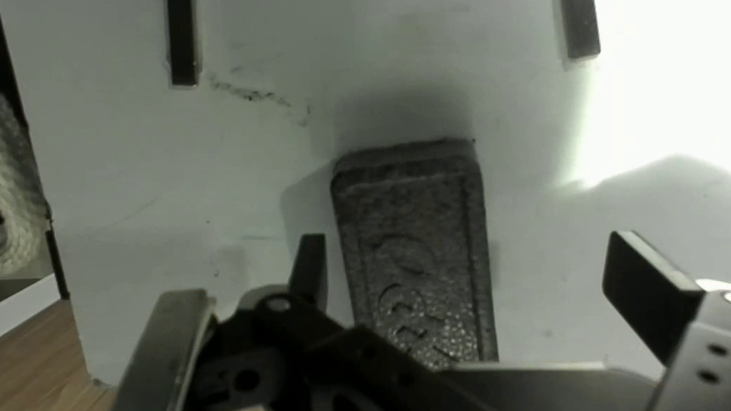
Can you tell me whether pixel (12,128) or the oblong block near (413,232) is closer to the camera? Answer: The oblong block near (413,232)
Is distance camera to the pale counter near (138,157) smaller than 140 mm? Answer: Nope
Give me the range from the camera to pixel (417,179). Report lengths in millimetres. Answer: 175 mm
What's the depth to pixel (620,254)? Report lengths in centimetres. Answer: 15.1 cm
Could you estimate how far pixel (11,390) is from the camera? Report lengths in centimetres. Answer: 75.1 cm
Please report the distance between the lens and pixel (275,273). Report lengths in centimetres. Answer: 21.4 cm
